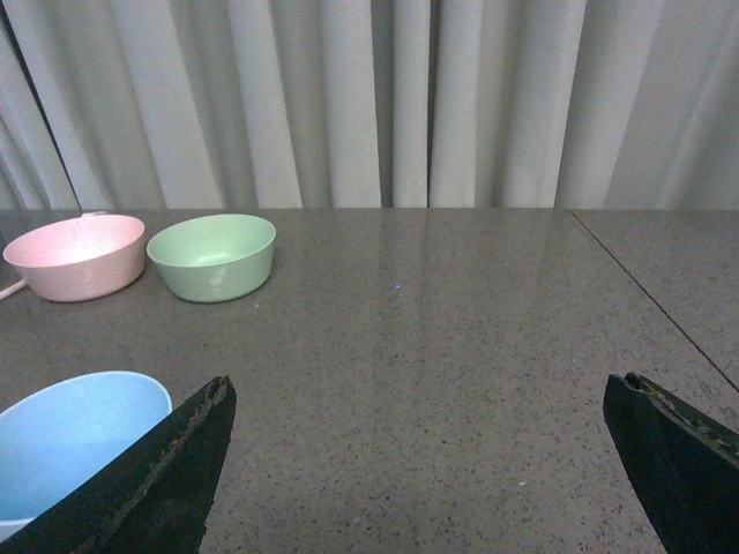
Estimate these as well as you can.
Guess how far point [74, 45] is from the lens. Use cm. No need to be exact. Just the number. 55
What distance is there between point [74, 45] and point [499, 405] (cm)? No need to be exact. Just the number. 63
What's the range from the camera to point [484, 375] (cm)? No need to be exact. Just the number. 33
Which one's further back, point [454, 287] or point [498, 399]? point [454, 287]
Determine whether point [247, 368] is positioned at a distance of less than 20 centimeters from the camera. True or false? False.
